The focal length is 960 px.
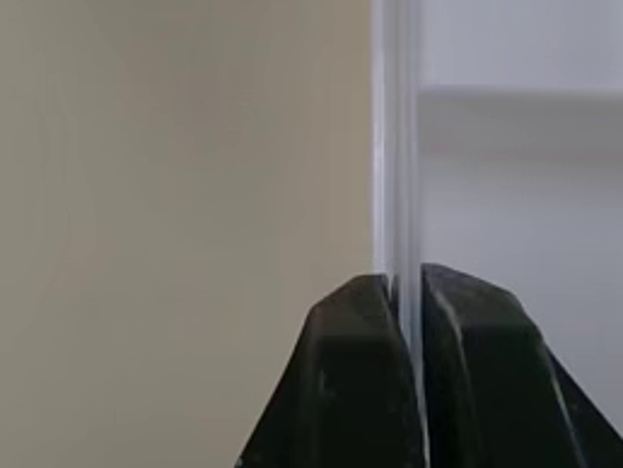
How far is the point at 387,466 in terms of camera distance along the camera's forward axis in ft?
0.21

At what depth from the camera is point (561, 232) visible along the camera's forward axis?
126mm

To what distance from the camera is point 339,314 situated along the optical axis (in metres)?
0.08

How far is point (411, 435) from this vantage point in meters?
0.07

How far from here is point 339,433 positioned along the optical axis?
0.07m

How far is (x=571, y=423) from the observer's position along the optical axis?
7.0 centimetres

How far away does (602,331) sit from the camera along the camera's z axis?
0.12m

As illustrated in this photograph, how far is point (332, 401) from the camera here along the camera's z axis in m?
0.07
